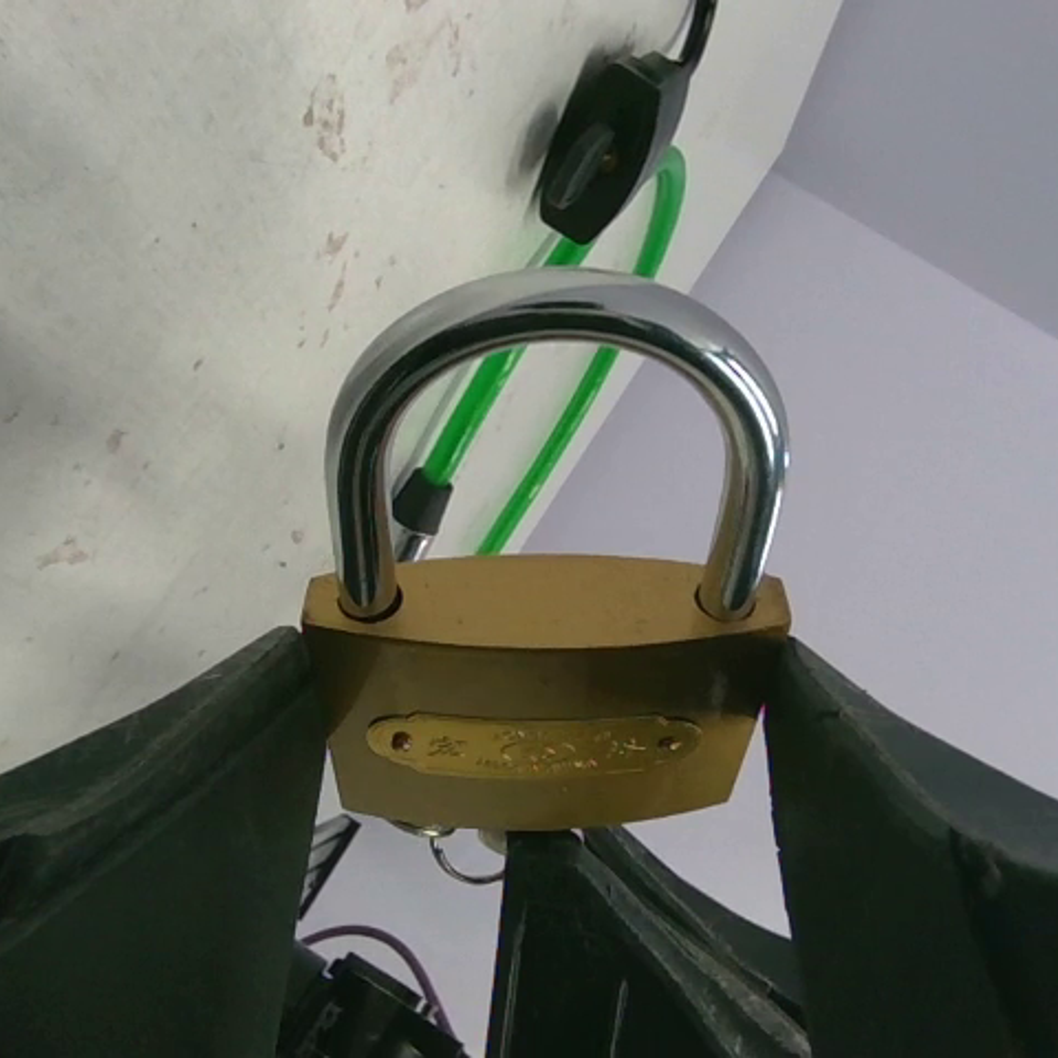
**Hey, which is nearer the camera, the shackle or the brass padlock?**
The shackle.

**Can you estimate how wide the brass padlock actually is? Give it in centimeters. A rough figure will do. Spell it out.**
Six centimetres.

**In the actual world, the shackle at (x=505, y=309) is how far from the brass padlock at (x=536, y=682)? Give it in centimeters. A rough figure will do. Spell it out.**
Five centimetres.

